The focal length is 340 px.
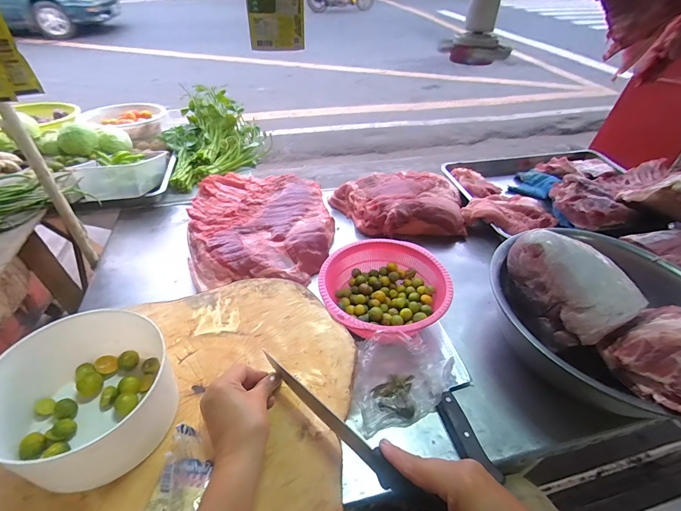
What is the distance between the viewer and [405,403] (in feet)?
1.69

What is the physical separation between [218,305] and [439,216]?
22.05 inches

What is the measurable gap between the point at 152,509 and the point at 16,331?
4.328ft

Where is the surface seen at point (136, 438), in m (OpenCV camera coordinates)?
(-0.206, 0.185, 0.344)

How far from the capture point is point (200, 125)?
3.579ft

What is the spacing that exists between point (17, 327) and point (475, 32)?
5.479 ft

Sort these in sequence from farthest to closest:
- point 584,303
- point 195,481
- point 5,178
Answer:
1. point 5,178
2. point 584,303
3. point 195,481

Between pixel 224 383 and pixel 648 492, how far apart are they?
1444 millimetres

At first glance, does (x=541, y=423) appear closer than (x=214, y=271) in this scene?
Yes

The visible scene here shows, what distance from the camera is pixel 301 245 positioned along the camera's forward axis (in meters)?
0.73

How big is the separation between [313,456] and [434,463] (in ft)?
0.51

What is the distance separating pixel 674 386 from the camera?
0.42 m

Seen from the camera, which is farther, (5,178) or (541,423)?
(5,178)

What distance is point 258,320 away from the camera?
1.755ft

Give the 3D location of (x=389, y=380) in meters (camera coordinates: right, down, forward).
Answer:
(0.082, 0.208, 0.562)

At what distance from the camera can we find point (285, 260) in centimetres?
72.9

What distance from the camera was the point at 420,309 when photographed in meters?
0.63

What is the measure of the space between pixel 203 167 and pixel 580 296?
0.94 m

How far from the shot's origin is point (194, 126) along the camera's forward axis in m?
1.11

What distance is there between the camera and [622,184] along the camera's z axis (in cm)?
96.7

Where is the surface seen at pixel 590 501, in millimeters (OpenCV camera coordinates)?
(799, 785, 1084)

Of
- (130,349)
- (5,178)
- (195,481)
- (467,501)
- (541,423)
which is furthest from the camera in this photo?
(5,178)
